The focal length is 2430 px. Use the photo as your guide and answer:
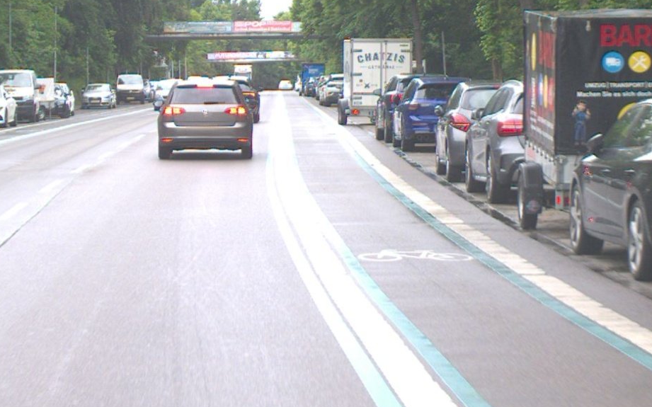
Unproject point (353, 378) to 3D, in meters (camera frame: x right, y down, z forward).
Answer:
(0.14, 0.90, 12.64)

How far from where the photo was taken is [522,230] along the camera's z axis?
24.3 metres

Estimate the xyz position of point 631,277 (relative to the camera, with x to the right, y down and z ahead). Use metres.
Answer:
(2.40, 0.57, 19.27)

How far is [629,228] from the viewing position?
20.1m

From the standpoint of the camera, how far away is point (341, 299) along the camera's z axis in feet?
56.3

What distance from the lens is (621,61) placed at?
76.9 ft

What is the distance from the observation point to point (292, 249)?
2188 cm

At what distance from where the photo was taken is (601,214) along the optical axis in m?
21.5

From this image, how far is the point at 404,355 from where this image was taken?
44.7 ft

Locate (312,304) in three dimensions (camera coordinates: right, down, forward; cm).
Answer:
(-10, 71, 1711)

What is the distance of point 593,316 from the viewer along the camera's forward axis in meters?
16.0

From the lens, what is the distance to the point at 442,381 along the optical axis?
41.1 feet
